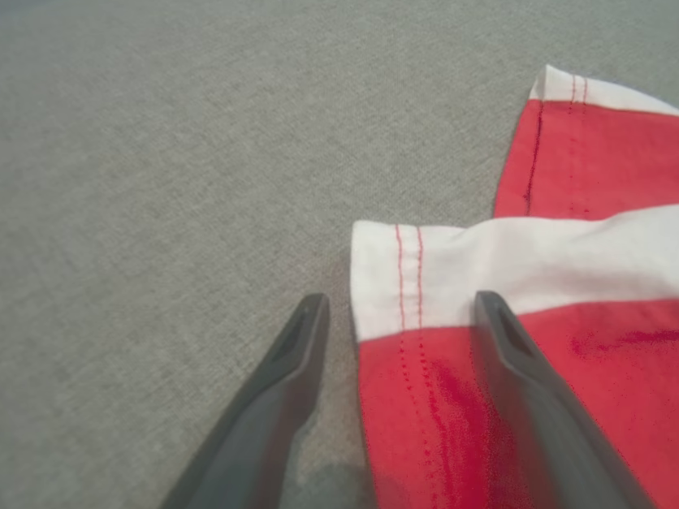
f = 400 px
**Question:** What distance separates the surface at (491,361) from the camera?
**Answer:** Approx. 8.4 centimetres

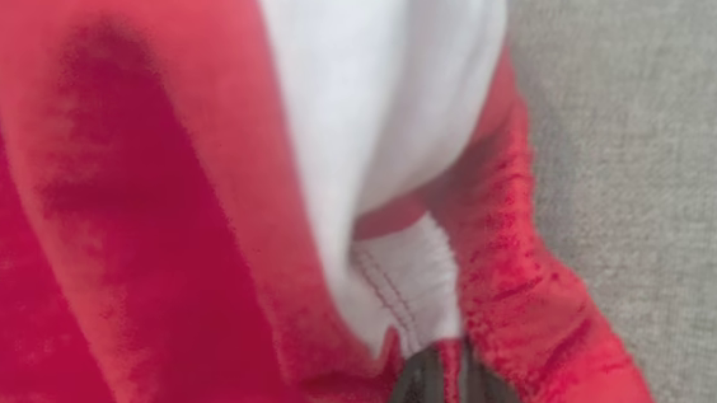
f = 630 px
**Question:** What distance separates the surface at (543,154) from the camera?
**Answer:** Approx. 10.2 centimetres

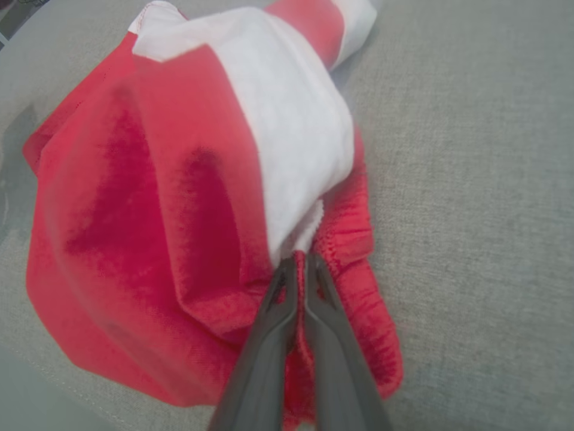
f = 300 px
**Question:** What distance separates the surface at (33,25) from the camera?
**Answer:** Approx. 40.5 centimetres

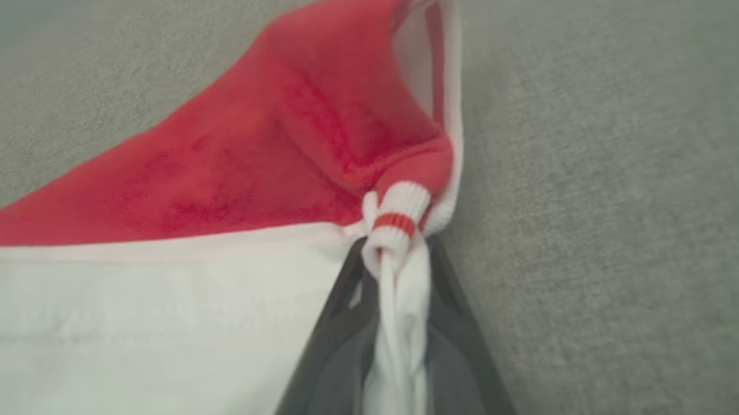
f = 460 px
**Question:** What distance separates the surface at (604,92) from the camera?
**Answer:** Approx. 10.2 centimetres

